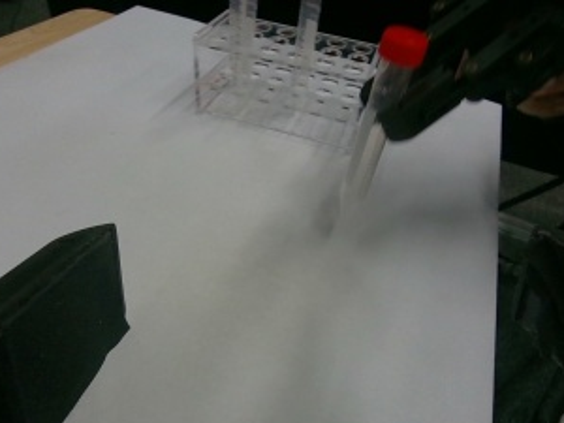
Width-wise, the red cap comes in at 2 cm.
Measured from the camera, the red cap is 18 cm away.
